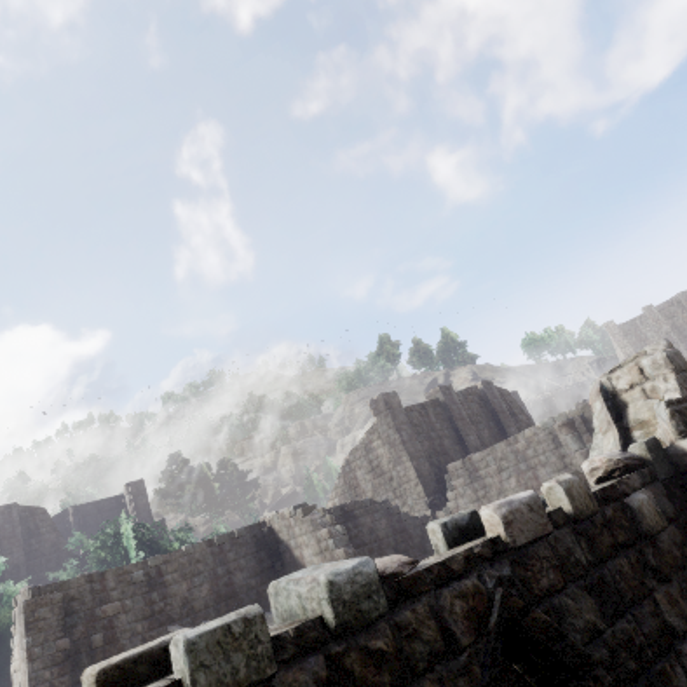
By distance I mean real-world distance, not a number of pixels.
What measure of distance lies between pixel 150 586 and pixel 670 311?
77.3 m

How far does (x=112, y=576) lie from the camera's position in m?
20.7

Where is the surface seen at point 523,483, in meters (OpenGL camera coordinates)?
(7.74, -6.17, -26.80)

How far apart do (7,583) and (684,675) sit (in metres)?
32.9

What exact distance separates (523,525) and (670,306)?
84.8 m

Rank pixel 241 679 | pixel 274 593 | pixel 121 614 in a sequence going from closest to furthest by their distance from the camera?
pixel 241 679 < pixel 274 593 < pixel 121 614

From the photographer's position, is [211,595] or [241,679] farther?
[211,595]

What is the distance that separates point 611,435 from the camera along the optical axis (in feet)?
28.3

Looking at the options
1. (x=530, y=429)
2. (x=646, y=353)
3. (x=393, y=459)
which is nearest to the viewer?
(x=646, y=353)

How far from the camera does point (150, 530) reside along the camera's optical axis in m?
35.1

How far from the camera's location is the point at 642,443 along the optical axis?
23.4ft

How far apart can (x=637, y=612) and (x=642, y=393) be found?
12.2ft

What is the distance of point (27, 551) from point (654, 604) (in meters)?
42.4

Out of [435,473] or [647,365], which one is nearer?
[647,365]

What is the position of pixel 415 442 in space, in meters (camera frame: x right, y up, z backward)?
(3.77, -5.49, -32.91)

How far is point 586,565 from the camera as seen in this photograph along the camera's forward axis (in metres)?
5.55

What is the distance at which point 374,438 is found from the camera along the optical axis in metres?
34.2

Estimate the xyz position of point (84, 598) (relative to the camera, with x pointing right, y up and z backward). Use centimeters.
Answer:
(-949, -924, -1982)

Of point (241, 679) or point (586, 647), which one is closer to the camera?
point (241, 679)

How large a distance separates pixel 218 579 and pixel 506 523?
20.9 m

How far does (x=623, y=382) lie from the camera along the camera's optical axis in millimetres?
8760

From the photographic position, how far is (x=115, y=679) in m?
3.29

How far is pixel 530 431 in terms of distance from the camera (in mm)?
26270
